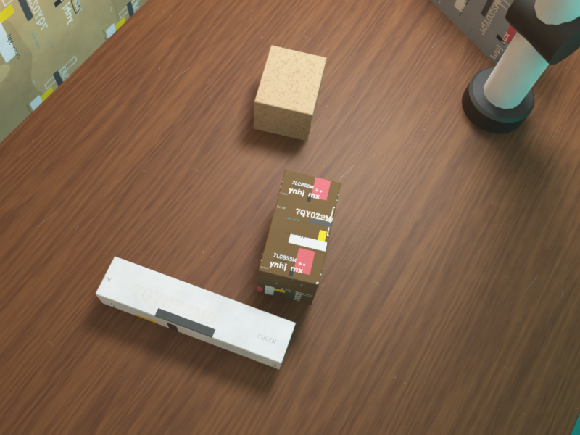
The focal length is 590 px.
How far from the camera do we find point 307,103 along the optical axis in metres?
0.713

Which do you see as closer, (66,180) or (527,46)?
(527,46)

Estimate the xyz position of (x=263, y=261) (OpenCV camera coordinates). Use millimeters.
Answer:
(-28, 46, 613)

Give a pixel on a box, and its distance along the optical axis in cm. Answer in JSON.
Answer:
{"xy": [288, 93], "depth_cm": 71.7}

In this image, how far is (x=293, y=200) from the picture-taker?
2.114ft

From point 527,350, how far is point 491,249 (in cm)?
12.5

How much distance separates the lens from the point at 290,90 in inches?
28.29

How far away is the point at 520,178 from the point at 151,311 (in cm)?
49.2

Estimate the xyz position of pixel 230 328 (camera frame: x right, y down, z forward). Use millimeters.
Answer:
(-62, 117, 618)

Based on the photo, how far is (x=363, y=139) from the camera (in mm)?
770

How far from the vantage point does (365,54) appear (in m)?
0.827

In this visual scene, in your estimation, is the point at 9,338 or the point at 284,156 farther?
the point at 284,156

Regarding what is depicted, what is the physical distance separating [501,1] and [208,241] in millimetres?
491

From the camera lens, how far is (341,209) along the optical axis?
2.384 ft

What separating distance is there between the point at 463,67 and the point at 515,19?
17.7 centimetres

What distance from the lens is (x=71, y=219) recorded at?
0.695m

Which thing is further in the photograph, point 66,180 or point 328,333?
point 66,180

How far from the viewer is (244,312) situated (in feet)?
2.056
